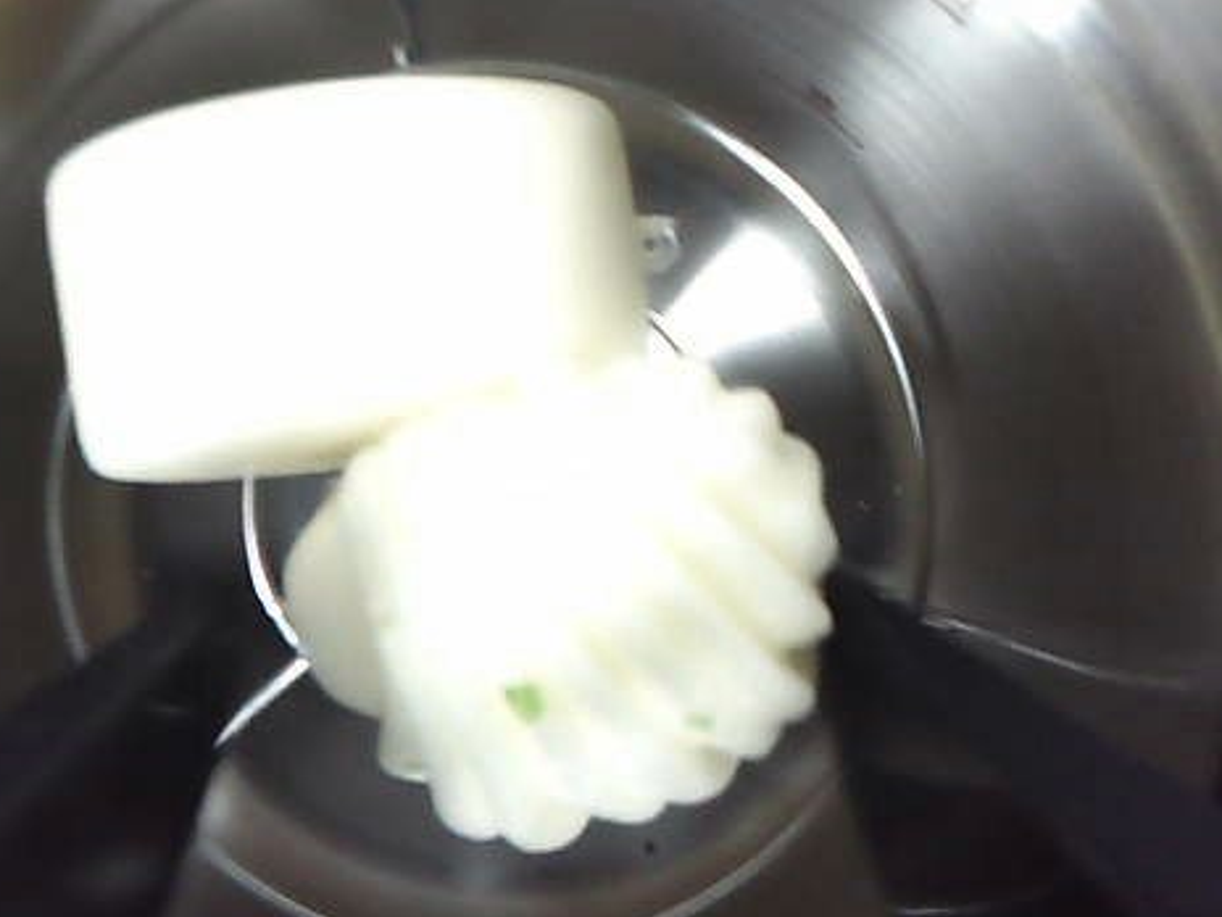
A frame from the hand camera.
1. The smooth bun at (333,267) — how wide is it in reality? Reply in plain English.
About 0.032 metres across.
2. length the smooth bun at (333,267) please
Reply in plain English.
Around 0.055 metres long.
3. How far are the twisted bun at (570,596) and the smooth bun at (333,267) from each other? Reply in plain English.
Straight line: 0.035 metres.
